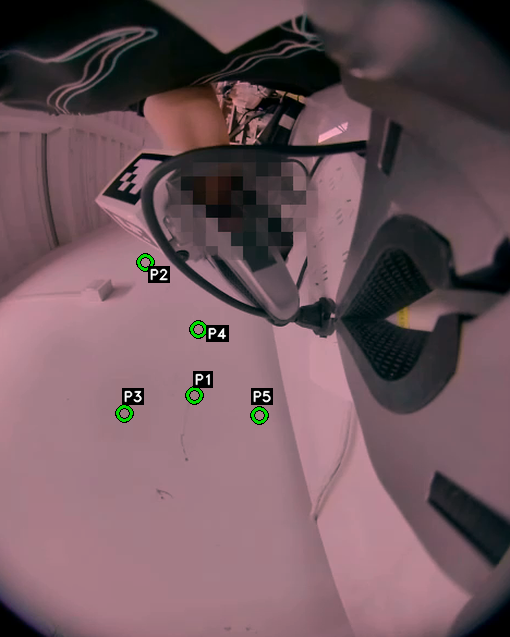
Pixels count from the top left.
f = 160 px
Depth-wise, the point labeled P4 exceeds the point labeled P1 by 14 cm.
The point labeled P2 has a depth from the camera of 71 cm.
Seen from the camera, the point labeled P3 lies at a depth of 23 cm.
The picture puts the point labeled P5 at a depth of 28 cm.
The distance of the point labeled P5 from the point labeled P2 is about 84 cm.
